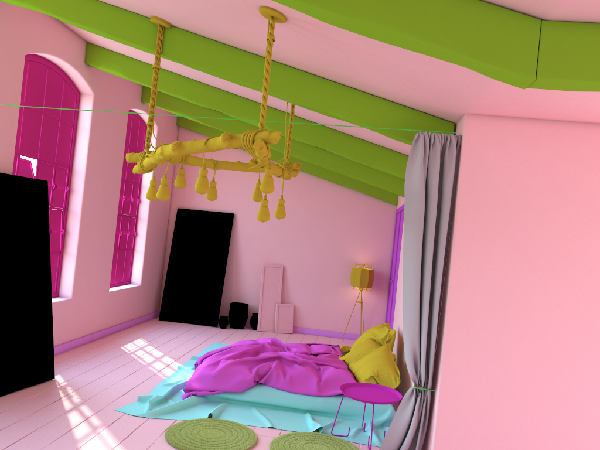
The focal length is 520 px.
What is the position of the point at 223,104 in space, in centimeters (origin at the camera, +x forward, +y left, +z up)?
(661, 97, 161)

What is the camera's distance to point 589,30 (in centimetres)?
231

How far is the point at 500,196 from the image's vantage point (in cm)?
398

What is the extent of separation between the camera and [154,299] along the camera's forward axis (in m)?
10.2

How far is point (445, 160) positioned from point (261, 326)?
658 cm

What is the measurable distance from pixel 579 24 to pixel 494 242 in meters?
1.95

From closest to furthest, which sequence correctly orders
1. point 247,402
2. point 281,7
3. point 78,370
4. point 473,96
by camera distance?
point 281,7, point 473,96, point 247,402, point 78,370

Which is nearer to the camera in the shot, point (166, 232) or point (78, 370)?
point (78, 370)

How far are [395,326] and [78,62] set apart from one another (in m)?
5.76

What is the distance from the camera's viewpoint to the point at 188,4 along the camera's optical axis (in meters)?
3.91

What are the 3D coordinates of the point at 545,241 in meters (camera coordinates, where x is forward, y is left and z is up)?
(3.93, -1.86, -0.08)

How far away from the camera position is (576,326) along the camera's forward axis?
3895mm

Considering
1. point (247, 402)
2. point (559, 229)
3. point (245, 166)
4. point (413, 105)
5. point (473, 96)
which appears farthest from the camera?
point (247, 402)

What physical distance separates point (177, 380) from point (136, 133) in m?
4.75

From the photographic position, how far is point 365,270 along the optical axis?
375 inches

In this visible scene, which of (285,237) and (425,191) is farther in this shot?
(285,237)

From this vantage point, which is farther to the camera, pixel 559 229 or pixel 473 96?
pixel 559 229

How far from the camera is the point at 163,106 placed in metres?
8.59

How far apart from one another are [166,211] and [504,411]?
7.80 metres

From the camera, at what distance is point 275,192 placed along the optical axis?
10.3 meters

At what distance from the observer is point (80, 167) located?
7.14 m

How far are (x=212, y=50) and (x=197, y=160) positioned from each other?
3.22 ft

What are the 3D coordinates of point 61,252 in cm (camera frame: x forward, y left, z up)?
(709, 325, -29)
